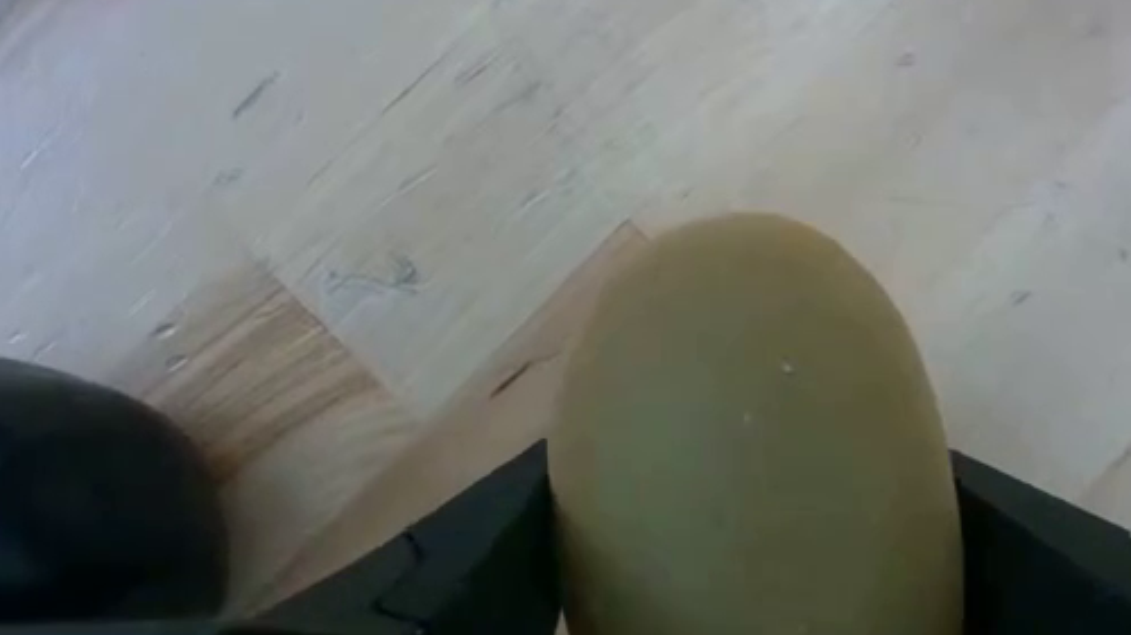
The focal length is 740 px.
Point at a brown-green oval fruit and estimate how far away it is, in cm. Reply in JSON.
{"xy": [752, 453], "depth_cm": 7.7}
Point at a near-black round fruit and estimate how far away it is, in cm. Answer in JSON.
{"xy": [62, 507], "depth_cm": 8.9}
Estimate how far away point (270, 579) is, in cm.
12.0
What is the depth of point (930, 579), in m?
0.078
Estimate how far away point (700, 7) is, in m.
0.121
